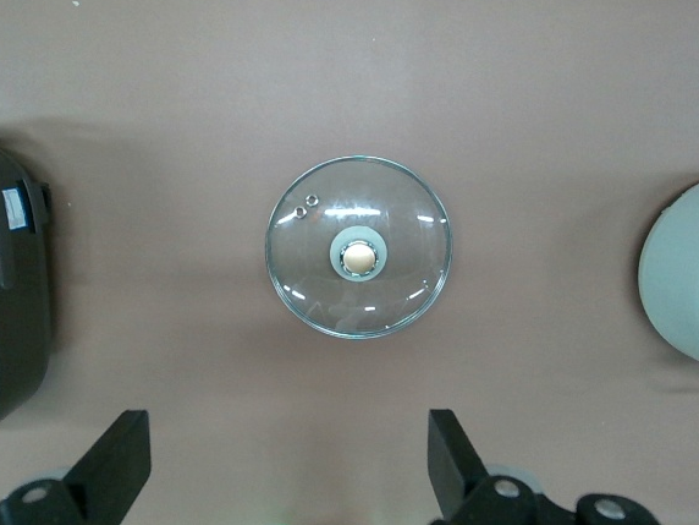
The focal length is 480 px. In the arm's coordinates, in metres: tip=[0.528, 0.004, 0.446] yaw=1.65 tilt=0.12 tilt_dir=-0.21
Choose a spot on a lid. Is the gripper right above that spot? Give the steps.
Lid: pixel (358, 242)
Going straight down, the gripper lands at: (324, 218)
Offset right in the image ≈ 0.043 m
Offset up in the image ≈ -0.028 m
Image right, in the arm's axes = (cos(yaw), sin(yaw)) = (cos(1.65), sin(1.65)) = (-0.079, 0.997)
Image up, in the arm's axes = (-sin(yaw), cos(yaw)) = (-0.997, -0.079)
Move = offset right × image right + offset up × image up = 0.043 × (-0.079, 0.997) + (-0.028) × (-0.997, -0.079) = (0.025, 0.045) m
New position = tip + move = (0.528, 0.004) + (0.025, 0.045) = (0.553, 0.049) m
Distance to move = √(0.025² + 0.045²) = 0.051 m
Lined up (within 0.02 m)? 0.051 ≥ 0.02, so no
